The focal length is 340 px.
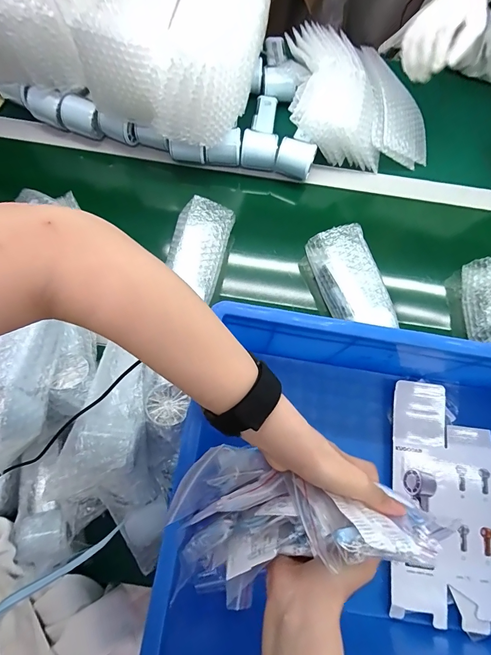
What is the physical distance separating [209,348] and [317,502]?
155mm

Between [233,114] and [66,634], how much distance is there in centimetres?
67.3

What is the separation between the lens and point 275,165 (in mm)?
585

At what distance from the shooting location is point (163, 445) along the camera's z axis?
0.40 metres

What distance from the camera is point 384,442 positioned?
19.12 inches

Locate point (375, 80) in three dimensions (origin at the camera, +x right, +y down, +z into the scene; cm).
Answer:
(22.1, -42.1, 58.4)

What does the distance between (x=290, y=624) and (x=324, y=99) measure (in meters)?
0.63

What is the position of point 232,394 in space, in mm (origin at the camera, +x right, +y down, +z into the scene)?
(-9, 47, 240)

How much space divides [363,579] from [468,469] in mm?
293

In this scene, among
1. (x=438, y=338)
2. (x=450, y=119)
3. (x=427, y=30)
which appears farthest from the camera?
(x=450, y=119)

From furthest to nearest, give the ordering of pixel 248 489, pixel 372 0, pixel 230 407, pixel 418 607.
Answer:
pixel 372 0, pixel 418 607, pixel 248 489, pixel 230 407

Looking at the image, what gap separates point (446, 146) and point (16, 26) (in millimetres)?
721

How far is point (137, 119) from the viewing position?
21.72 inches

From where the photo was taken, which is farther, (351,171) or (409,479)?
(351,171)

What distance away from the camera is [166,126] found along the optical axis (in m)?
0.51

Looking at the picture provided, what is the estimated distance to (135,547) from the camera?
0.40 meters

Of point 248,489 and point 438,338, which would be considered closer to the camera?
point 248,489

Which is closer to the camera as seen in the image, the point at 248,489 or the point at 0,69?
the point at 248,489

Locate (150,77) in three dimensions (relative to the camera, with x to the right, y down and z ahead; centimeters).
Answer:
(-12.9, -33.8, 46.3)

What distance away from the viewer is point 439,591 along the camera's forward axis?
1.388ft

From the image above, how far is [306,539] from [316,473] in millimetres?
65

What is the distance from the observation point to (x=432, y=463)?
0.47 metres

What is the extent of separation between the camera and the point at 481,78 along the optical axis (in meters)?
0.68
